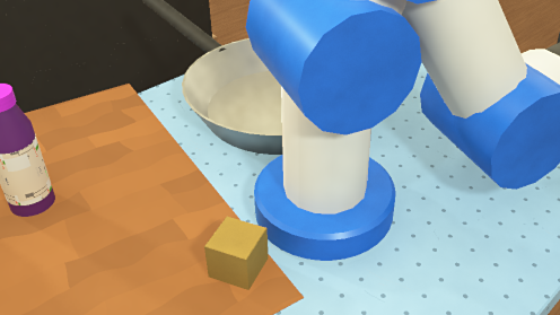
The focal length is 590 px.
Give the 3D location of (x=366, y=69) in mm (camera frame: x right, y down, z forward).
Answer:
(66, -67, 441)

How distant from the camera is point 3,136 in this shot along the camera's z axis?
0.552 m

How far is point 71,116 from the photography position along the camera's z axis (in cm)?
75.0

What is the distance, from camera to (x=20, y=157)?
570 mm

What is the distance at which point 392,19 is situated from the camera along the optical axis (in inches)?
16.66

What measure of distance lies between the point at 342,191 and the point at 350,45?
0.160 metres

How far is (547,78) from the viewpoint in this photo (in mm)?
523

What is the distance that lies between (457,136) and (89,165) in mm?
401

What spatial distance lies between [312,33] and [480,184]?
31.2 cm

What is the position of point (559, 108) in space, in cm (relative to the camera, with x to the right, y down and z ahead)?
(25.1, -4.3, 50.6)

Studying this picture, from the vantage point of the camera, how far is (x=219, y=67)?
0.793 meters

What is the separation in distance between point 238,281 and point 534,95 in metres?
0.306

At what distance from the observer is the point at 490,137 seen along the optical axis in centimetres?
50.7

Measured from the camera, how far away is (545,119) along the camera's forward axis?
1.663 ft
